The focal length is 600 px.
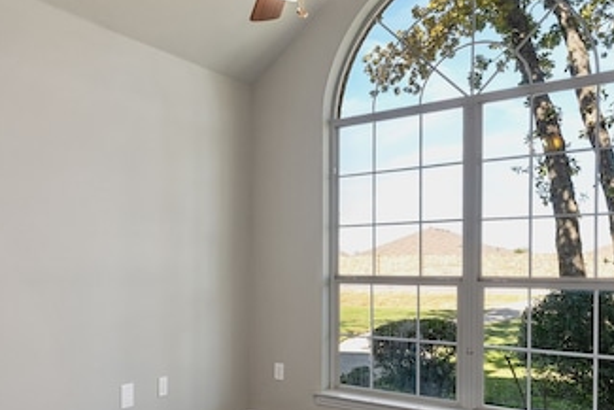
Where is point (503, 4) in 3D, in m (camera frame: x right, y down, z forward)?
(1.07, -1.09, 3.72)

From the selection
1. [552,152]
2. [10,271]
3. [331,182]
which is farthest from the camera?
[331,182]

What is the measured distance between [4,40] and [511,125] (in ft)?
8.79

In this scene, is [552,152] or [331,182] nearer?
[552,152]

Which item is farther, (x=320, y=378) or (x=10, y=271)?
(x=320, y=378)

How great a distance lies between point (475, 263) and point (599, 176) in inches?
29.6

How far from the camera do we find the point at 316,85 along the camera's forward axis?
13.5 feet

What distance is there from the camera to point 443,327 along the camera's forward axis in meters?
3.68

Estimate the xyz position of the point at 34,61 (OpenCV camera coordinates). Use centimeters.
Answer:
(-133, -70, 292)

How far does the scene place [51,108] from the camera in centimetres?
298

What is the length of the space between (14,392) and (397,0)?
10.4ft

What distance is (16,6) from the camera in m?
2.85

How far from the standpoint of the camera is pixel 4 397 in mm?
2616

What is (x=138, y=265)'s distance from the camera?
340cm

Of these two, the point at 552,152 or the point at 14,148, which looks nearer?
the point at 14,148

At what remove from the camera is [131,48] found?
3476mm

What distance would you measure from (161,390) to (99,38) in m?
2.03

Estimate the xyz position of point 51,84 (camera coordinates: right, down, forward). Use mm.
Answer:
(-1284, -602, 2994)

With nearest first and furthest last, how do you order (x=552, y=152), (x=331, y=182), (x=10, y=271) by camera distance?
(x=10, y=271)
(x=552, y=152)
(x=331, y=182)

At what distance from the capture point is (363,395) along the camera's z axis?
3.84 m

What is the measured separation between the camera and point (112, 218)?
3.26 meters

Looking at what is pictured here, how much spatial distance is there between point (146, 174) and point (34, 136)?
0.75 metres

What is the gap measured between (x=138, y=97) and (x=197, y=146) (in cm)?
54
